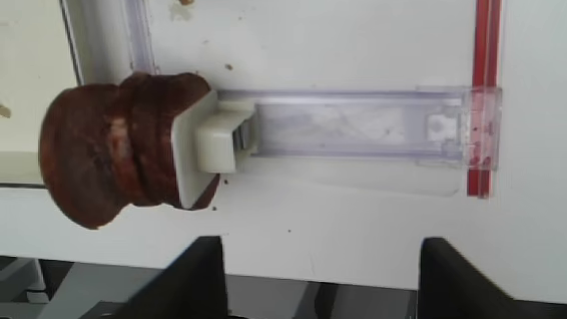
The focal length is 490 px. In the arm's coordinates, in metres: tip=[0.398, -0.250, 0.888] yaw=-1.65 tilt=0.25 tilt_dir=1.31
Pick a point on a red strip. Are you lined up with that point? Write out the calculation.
Red strip: at (482, 37)
Where the gripper would land: (383, 126)
Offset right in the image ≈ 0.041 m
Offset up in the image ≈ 0.043 m
Image right, in the arm's axes = (cos(yaw), sin(yaw)) = (cos(-1.65), sin(-1.65)) = (-0.079, -0.997)
Image up, in the arm's axes = (-sin(yaw), cos(yaw)) = (0.997, -0.079)
Move = offset right · image right + offset up · image up = 0.041 · (-0.079, -0.997) + 0.043 · (0.997, -0.079) = (0.040, -0.044) m
Target = tip + move = (0.398, -0.250) + (0.040, -0.044) = (0.438, -0.294) m
Distance to move = √(0.040² + (-0.044)²) = 0.059 m
Lined up (within 0.02 m)? 0.059 ≥ 0.02, so no
